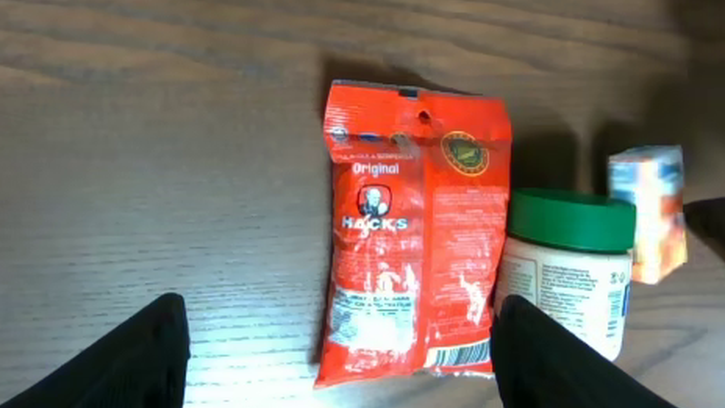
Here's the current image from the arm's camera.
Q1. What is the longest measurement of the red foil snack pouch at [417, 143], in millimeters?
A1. That's around 152 millimeters.

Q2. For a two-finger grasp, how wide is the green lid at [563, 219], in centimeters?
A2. The green lid at [563, 219]: about 2.8 centimeters.

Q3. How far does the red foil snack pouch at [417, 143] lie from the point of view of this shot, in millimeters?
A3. About 265 millimeters from the camera.

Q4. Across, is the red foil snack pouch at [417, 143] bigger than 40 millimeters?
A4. Yes.

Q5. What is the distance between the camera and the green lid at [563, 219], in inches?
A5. Somewhere near 10.0 inches.

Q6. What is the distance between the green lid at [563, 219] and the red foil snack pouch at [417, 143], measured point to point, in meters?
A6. I'd say 0.082 meters.

